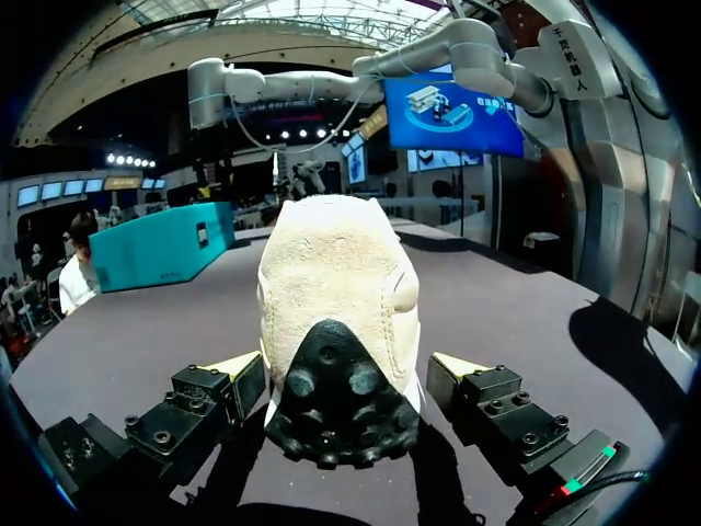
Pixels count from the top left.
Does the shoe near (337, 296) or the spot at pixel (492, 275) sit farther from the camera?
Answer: The spot at pixel (492, 275).
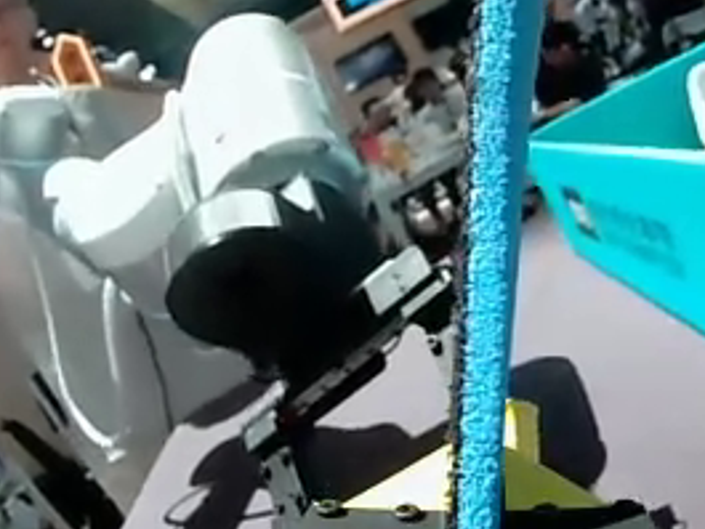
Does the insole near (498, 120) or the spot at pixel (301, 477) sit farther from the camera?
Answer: The spot at pixel (301, 477).
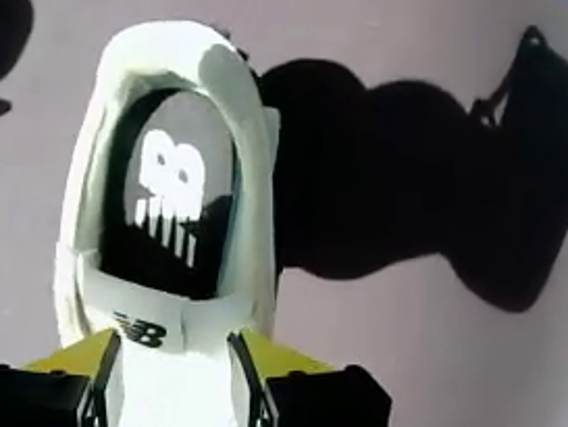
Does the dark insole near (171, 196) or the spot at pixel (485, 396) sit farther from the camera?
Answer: The spot at pixel (485, 396).
